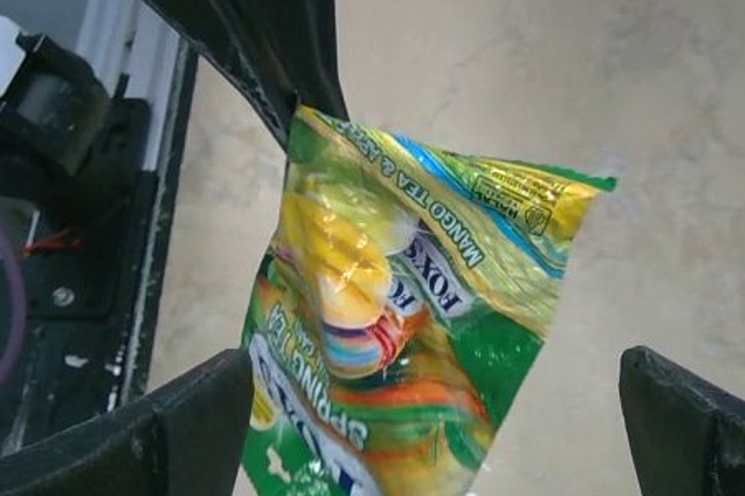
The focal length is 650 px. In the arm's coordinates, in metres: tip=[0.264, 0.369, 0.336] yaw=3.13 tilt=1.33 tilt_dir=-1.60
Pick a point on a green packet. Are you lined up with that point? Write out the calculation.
Green packet: pixel (408, 283)
Going straight down, the gripper lands at: (429, 412)
Error right in the picture ≈ -0.006 m
Error up in the picture ≈ 0.034 m
Picture right, in the arm's axes = (cos(yaw), sin(yaw)) = (cos(3.13), sin(3.13)) = (-1.000, 0.012)
Picture up, in the arm's axes = (-sin(yaw), cos(yaw)) = (-0.012, -1.000)
Move = error right * picture right + error up * picture up = -0.006 * (-1.000, 0.012) + 0.034 * (-0.012, -1.000) = (0.006, -0.034) m
Goal = tip + move = (0.264, 0.369) + (0.006, -0.034) = (0.270, 0.335) m
Distance to move = sqrt(0.006^2 + (-0.034)^2) = 0.035 m
Lined up (within 0.02 m)? 0.035 >= 0.02, so no
